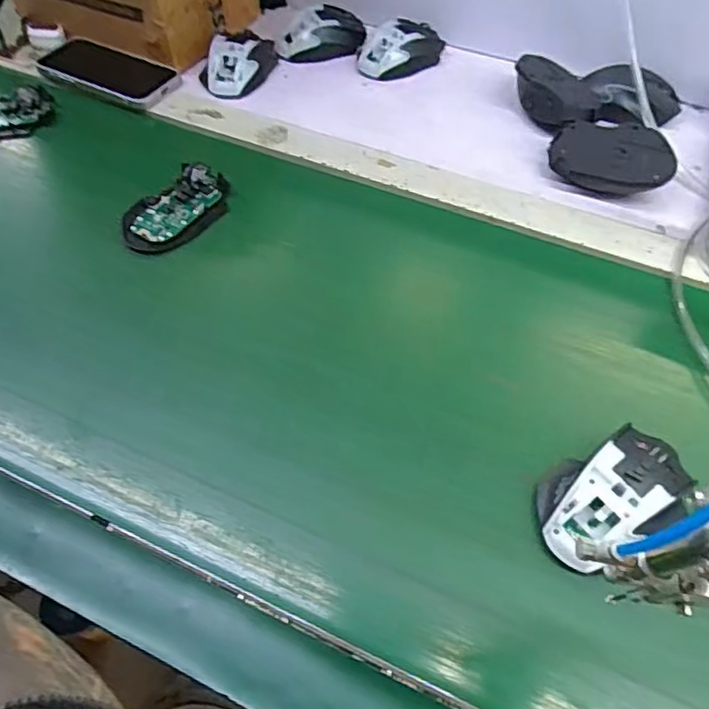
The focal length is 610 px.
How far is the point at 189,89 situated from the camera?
2.335ft

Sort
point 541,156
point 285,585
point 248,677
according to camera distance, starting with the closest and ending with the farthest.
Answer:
point 248,677
point 285,585
point 541,156

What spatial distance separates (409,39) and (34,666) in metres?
0.74

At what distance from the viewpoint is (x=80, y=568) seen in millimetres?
389

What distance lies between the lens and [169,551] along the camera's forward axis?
40.6cm

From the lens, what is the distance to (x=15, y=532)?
0.40 m

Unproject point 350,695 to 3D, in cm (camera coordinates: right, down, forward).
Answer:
(-0.2, 20.1, 35.7)

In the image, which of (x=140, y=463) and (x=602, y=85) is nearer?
(x=140, y=463)

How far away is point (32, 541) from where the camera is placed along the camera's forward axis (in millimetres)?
398

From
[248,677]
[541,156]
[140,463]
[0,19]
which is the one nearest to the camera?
[248,677]

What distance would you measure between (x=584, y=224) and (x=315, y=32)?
0.41 m

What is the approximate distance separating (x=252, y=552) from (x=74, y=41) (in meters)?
0.68

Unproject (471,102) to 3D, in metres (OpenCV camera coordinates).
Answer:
(0.137, -0.293, 0.708)

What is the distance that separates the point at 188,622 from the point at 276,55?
65.2 centimetres

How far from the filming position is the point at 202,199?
0.59 metres

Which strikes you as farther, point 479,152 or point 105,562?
point 479,152

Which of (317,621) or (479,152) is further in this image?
(479,152)

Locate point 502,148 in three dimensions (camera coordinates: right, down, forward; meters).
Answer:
(0.160, -0.223, 0.656)

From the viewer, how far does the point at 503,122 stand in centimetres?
68.1

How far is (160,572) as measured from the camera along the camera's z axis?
393 millimetres

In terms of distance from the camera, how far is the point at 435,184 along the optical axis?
623mm

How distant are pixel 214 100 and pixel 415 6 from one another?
35.1 centimetres

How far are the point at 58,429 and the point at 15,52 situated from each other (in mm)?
551
